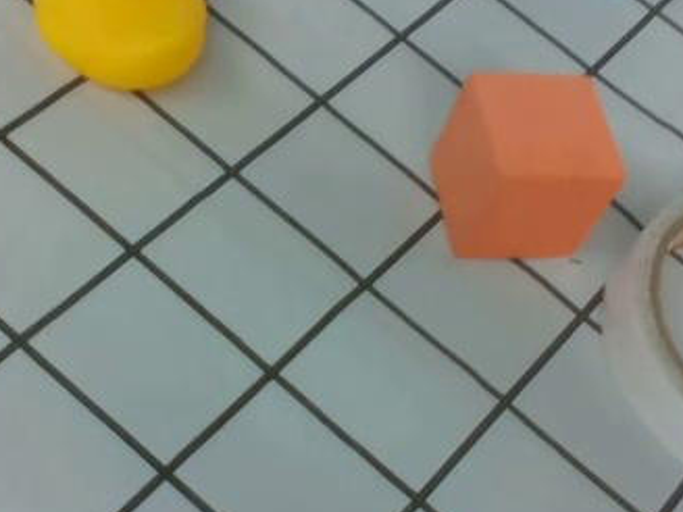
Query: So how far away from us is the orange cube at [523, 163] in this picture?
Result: Depth: 33 centimeters.
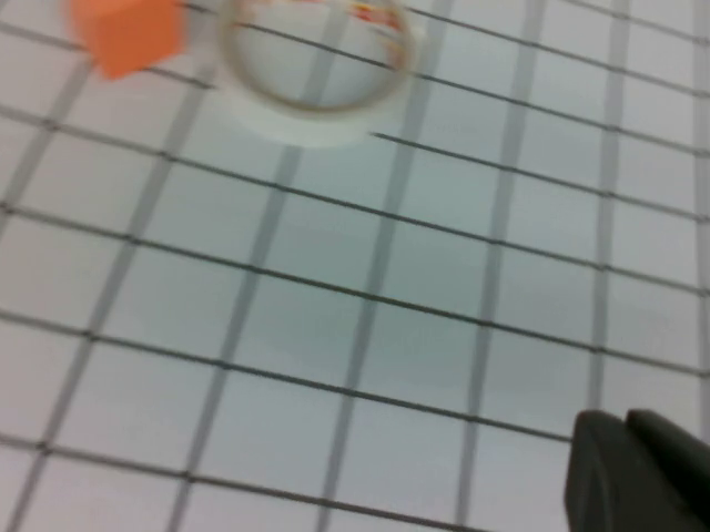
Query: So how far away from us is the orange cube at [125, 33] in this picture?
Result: Depth: 27 centimeters.
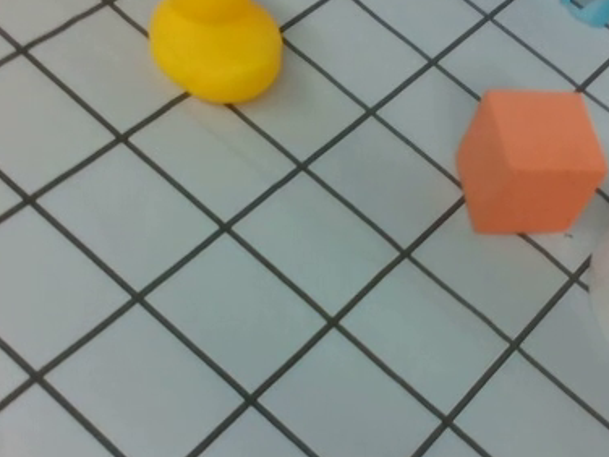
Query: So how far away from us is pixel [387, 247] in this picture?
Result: Depth: 34 centimeters.
